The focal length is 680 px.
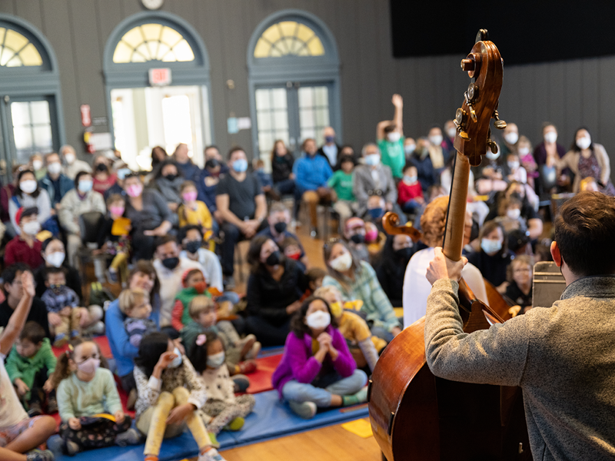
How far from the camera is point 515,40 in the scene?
12.7m

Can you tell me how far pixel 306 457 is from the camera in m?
3.67

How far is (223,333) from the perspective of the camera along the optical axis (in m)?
5.05

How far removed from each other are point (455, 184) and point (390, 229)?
85 centimetres

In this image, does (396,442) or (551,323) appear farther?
(396,442)

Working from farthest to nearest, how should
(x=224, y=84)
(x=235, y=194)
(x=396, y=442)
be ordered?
1. (x=224, y=84)
2. (x=235, y=194)
3. (x=396, y=442)

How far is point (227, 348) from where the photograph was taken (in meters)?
4.93

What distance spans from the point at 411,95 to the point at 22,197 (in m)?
8.36

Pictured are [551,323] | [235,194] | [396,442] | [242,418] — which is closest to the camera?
[551,323]

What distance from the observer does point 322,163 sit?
31.7ft

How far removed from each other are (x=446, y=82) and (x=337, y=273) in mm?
9542

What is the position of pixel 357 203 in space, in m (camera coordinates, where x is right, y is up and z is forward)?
(0.63, 0.35, 8.67)

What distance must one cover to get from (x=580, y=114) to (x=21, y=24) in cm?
928

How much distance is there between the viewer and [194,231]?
614cm

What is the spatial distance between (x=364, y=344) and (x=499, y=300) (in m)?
2.07

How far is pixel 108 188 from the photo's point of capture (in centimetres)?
772

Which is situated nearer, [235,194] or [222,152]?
[235,194]

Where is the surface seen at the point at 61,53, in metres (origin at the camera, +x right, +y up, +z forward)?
(-3.80, 2.73, 10.54)

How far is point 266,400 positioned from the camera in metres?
4.47

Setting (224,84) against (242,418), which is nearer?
(242,418)

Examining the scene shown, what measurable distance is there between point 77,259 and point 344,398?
12.6 feet

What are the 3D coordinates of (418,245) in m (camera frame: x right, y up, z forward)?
(0.94, -0.13, 5.75)

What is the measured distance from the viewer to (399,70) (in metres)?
13.3
